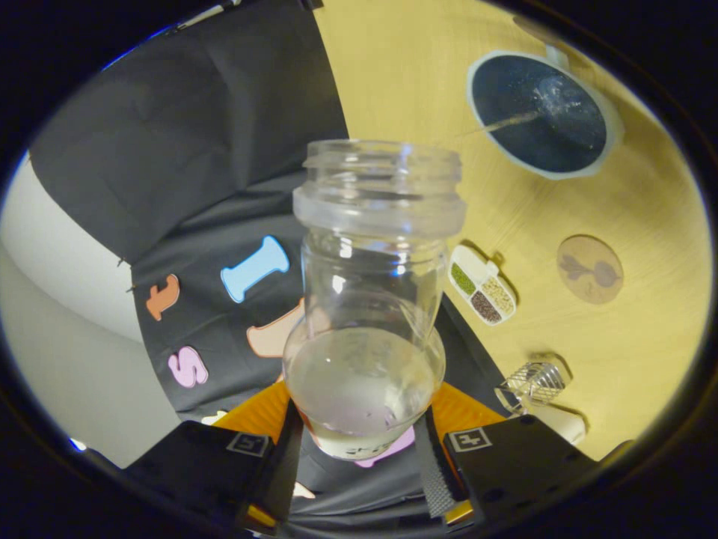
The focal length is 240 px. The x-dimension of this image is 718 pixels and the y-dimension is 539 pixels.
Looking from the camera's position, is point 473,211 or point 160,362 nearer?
point 473,211

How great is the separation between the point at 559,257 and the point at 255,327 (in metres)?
0.890

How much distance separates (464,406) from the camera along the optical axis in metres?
0.087

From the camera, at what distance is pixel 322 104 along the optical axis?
775mm

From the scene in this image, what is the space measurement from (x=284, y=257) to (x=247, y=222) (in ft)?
0.897

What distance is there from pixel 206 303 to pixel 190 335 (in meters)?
0.197

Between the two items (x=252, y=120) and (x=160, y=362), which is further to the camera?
(x=160, y=362)

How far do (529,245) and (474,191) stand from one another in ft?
0.365

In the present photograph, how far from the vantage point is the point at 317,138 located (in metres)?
0.907

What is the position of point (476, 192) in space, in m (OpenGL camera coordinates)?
(0.160, 0.122, -0.293)

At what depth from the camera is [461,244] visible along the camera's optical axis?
15.98 inches

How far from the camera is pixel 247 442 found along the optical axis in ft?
0.193

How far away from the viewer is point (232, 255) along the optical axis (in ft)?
3.008

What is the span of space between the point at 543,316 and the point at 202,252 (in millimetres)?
1206

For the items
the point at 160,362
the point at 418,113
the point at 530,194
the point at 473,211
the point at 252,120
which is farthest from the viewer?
the point at 160,362

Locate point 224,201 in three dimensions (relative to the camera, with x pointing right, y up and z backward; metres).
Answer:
(-0.620, 0.367, -0.969)

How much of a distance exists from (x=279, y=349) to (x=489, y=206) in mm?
777

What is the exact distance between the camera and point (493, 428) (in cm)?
6.2

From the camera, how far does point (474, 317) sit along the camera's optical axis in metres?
0.539

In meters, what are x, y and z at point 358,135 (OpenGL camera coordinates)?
(-0.002, 0.337, -0.462)

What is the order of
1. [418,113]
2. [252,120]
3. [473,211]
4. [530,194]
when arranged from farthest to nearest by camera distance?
[252,120], [473,211], [418,113], [530,194]

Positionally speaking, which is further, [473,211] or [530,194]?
[473,211]

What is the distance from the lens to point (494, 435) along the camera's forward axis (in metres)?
0.057
